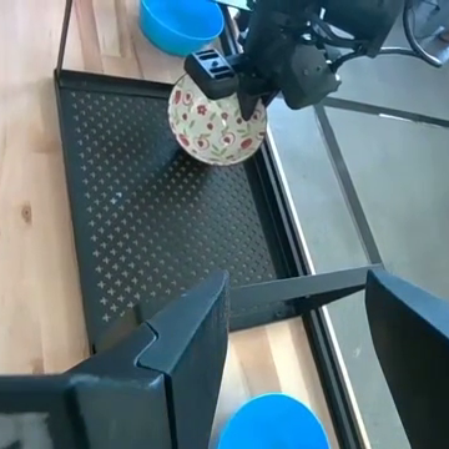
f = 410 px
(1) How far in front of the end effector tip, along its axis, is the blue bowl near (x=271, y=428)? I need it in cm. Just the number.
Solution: 19.7
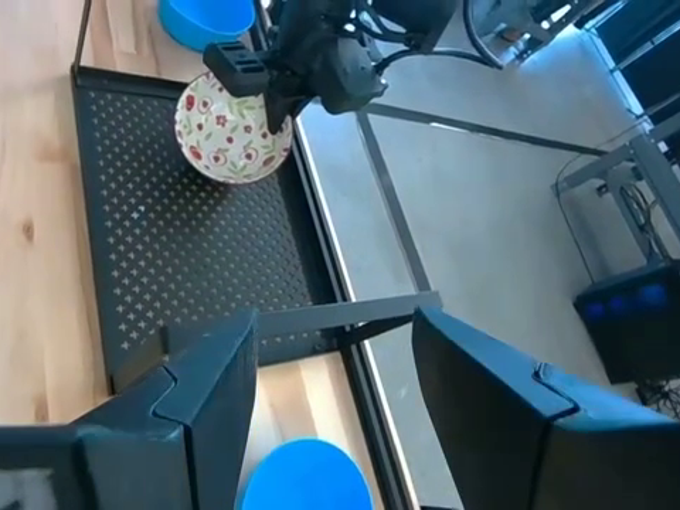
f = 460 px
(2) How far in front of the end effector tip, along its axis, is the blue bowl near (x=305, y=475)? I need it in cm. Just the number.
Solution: 20.2
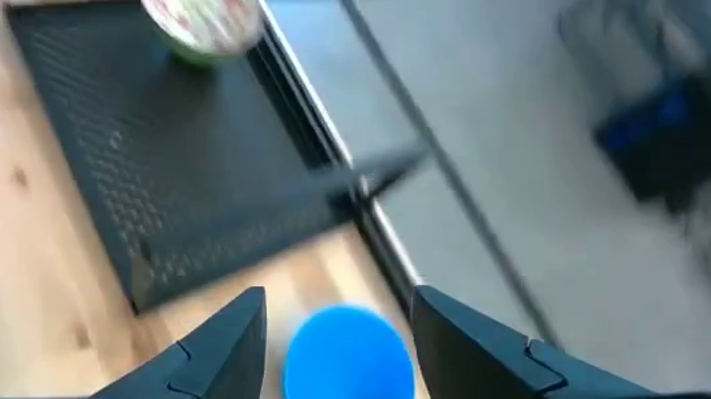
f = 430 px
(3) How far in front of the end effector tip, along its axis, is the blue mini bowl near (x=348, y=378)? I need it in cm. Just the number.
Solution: 22.9
